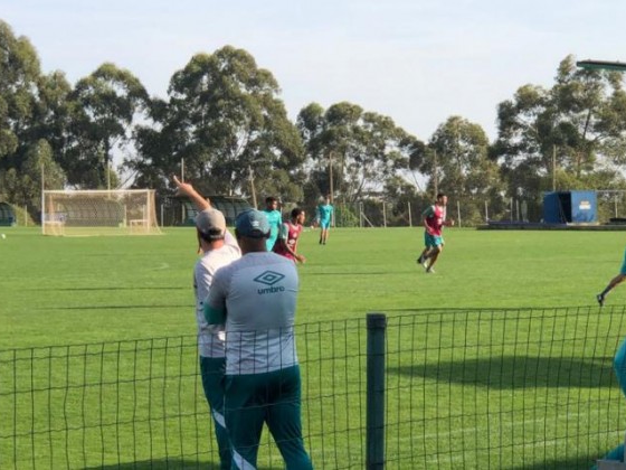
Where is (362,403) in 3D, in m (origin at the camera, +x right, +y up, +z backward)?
(0.39, -1.32, -9.01)

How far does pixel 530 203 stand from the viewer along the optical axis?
76.5 m

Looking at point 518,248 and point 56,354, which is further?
point 518,248

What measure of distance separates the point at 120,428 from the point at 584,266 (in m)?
20.2

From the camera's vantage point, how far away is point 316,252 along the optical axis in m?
36.0

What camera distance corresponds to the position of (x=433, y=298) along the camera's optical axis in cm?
1847

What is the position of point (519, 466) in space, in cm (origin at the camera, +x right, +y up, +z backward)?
(123, -138, -692)

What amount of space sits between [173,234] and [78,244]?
565 inches

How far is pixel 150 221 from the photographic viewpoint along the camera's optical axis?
6837cm

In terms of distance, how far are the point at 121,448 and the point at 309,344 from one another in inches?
199

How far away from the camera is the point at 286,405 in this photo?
557 cm

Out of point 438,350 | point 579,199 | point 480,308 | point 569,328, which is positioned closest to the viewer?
point 438,350

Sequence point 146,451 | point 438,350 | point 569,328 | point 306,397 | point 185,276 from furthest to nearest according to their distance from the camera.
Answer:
point 185,276
point 569,328
point 438,350
point 306,397
point 146,451

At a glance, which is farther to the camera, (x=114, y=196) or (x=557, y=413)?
(x=114, y=196)

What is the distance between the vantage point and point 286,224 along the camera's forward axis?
21.4 meters

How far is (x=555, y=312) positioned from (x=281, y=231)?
552 centimetres

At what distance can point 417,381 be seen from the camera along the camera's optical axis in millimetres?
9826

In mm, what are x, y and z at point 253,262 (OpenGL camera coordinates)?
(-286, -131, -5499)

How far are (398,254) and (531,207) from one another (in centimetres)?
4387

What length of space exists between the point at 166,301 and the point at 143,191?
5161 cm

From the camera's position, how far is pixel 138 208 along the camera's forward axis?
7066 cm

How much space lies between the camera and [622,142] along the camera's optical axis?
80.2 m

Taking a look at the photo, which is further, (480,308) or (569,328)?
(480,308)
